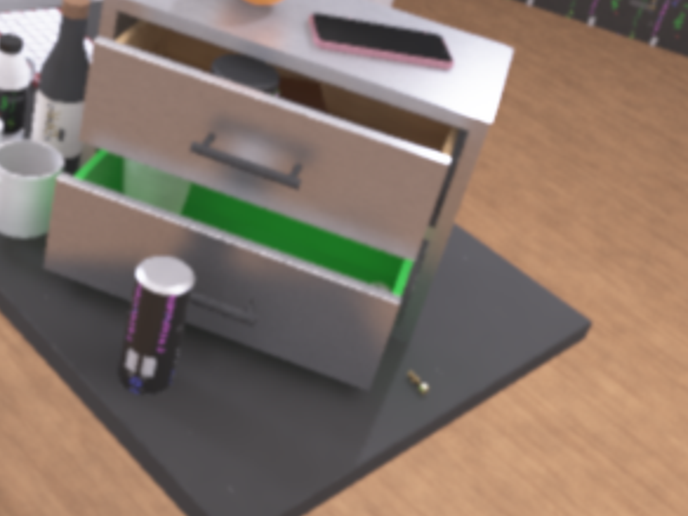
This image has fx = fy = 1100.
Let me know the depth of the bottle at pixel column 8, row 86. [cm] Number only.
128.3
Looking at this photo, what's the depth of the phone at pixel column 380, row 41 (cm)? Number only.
113.3
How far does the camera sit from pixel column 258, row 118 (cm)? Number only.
103.9
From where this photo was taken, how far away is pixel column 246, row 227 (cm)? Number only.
129.1
